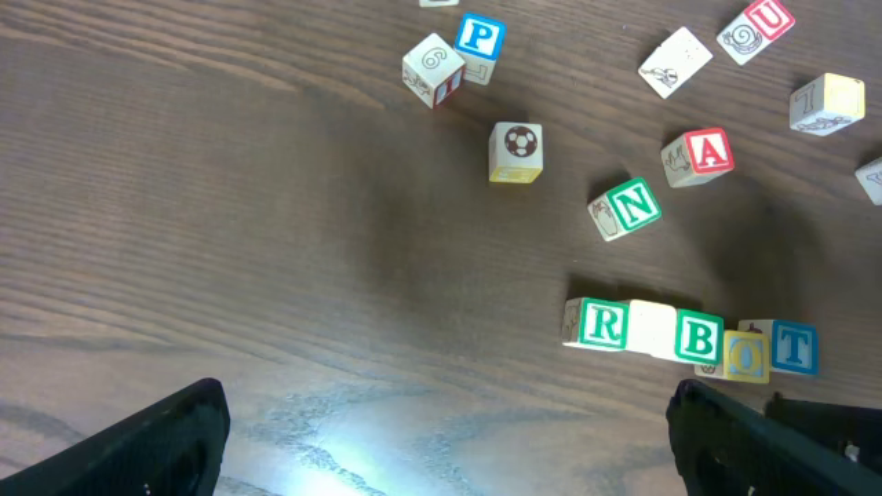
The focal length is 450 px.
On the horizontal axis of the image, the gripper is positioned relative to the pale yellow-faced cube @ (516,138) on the left.
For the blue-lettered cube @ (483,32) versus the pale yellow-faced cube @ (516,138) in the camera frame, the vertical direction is up.
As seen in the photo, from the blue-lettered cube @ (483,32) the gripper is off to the left.
